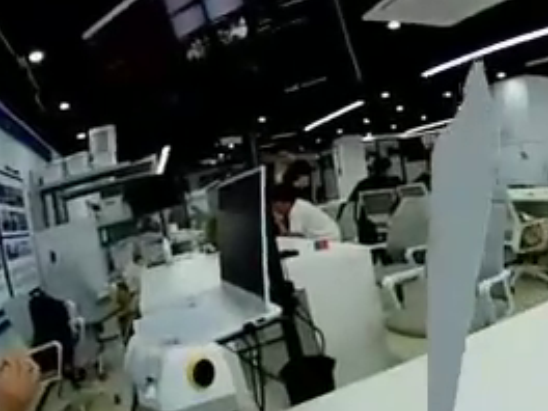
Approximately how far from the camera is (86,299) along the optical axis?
409.5 cm

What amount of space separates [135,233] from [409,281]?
3.690m

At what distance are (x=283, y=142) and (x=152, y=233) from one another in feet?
7.179

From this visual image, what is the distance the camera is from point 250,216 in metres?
0.815

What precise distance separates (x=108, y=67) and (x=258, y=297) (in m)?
0.636

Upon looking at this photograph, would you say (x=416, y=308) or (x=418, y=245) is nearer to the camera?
(x=416, y=308)

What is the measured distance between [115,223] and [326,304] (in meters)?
3.377

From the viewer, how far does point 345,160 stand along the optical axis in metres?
5.501

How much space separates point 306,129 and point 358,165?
0.981 metres

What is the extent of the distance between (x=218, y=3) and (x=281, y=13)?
0.436 feet

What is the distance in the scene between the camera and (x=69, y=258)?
13.769 ft

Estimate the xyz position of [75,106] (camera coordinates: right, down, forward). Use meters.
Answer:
(-2.525, -1.276, 4.945)

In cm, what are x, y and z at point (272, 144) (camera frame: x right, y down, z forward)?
(-4.2, -84.5, 609.7)

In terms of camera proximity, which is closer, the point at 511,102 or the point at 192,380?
the point at 192,380

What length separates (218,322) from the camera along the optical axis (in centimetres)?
77.2

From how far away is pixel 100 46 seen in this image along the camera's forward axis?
926mm

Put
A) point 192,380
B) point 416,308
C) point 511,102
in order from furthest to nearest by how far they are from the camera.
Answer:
point 511,102
point 416,308
point 192,380

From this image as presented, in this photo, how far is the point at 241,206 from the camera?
87.0 centimetres

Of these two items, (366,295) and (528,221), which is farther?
(528,221)

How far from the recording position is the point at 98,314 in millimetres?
4086

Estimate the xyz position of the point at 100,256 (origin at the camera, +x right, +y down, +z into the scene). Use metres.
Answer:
(-1.865, 0.429, 4.369)

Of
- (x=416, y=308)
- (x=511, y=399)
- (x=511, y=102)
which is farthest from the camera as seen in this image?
(x=511, y=102)

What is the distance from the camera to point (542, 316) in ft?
2.473
